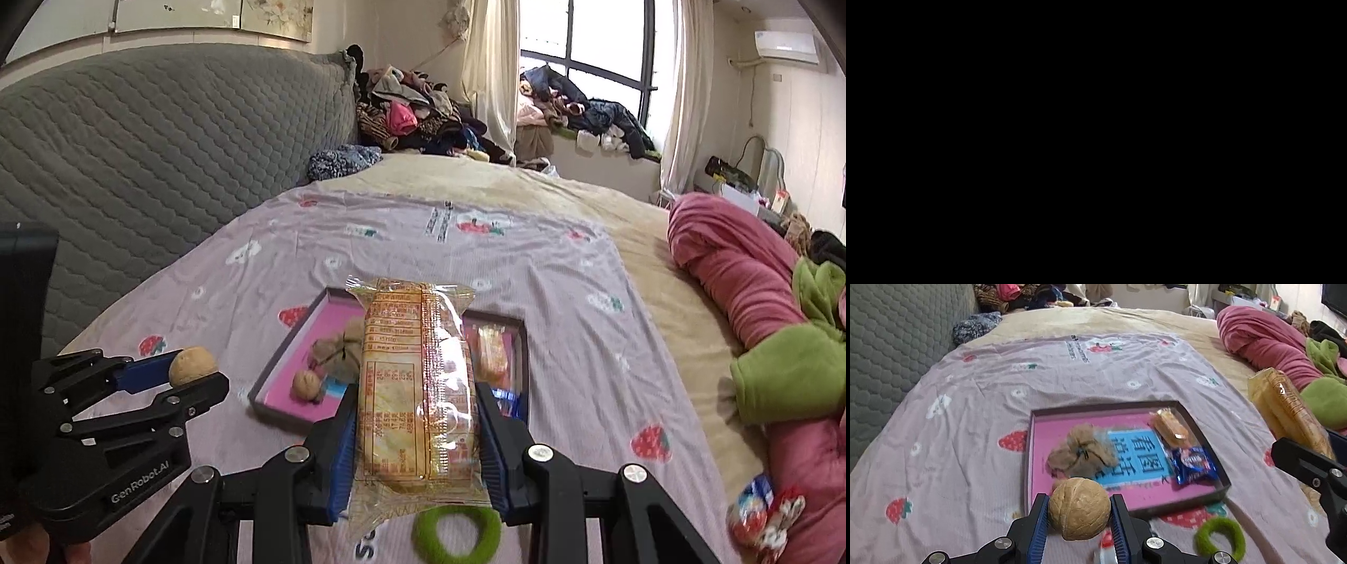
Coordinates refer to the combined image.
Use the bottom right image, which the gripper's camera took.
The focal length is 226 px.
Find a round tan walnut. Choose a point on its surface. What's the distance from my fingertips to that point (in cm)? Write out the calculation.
Where the fingertips would meet: at (1081, 501), depth ≈ 13.1 cm
Round tan walnut: at (1080, 509), depth ≈ 10.2 cm
Forward = object depth − fingertip depth = 10.2 − 13.1 = -2.9 cm
Right of the fingertips ≈ 0.0 cm
Down from the fingertips ≈ -0.4 cm
Total distance = √(forward² + right² + down²) = √((-2.9)² + 0.0² + (-0.4)²) = 2.9 cm
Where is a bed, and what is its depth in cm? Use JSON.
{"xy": [1158, 323], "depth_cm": 107.8}
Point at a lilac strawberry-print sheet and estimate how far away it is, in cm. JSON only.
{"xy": [968, 418], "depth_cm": 44.6}
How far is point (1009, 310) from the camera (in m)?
1.442
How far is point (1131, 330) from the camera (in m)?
0.923
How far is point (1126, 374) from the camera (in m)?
0.557
